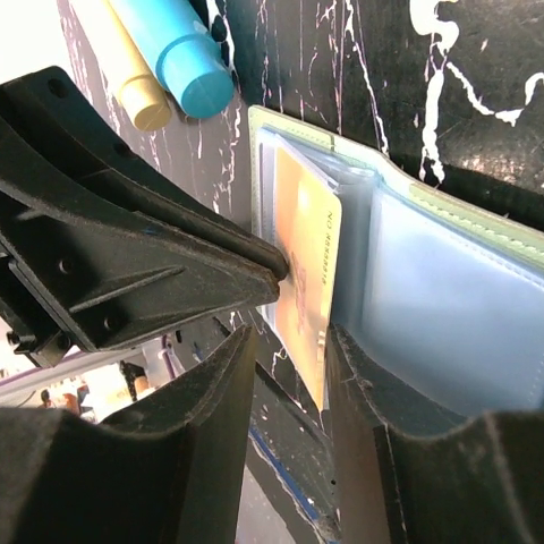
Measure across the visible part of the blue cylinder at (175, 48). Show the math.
Actual size ≈ 3.0 cm
Endpoints: (149, 66), (206, 28)
Size in pixels = sqrt((206 - 149)^2 + (66 - 28)^2) = 69 px
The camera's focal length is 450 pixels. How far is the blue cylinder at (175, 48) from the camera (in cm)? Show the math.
Depth = focal length * actual size / size in pixels = 450 * 3.0 / 69 = 19.6 cm
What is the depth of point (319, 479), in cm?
25.1
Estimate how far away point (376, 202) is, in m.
0.12
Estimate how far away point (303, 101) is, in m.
0.16
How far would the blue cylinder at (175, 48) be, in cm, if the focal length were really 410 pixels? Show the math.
Depth = focal length * actual size / size in pixels = 410 * 3.0 / 69 = 17.8 cm
